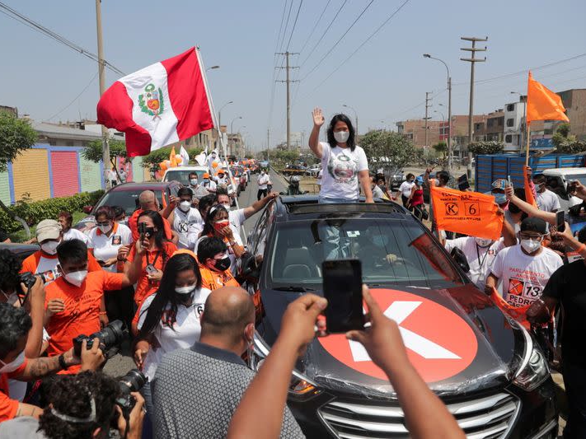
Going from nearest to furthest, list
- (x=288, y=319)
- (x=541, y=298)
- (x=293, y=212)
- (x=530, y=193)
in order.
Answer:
1. (x=288, y=319)
2. (x=541, y=298)
3. (x=293, y=212)
4. (x=530, y=193)

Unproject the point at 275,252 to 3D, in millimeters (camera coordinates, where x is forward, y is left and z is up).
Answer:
(4443, 147, -279)

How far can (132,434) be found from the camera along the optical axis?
6.83ft

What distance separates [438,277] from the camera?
4.21 metres

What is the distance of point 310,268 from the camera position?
4341 mm

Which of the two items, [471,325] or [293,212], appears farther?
[293,212]

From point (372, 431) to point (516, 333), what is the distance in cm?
131

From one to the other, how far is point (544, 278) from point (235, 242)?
300cm

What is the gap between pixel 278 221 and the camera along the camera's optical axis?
476 cm

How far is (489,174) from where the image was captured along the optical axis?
20.8 m

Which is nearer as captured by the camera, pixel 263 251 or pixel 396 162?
pixel 263 251

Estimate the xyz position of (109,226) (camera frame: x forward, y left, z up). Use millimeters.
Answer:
(6222, 2196, -89)

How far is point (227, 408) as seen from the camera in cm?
169

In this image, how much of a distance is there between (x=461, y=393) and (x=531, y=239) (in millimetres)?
2056

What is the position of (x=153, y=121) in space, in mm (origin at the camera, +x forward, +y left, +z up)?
(7159, 1911, 1345)

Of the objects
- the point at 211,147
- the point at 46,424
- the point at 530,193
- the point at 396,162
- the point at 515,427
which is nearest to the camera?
the point at 46,424

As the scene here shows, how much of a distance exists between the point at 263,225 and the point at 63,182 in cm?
2119

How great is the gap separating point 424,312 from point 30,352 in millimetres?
2477

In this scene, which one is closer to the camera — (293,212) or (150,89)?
(293,212)

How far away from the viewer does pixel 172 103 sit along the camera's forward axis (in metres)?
7.25

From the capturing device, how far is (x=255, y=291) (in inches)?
161

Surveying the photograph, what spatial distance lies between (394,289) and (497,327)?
77 cm

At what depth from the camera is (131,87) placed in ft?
23.1
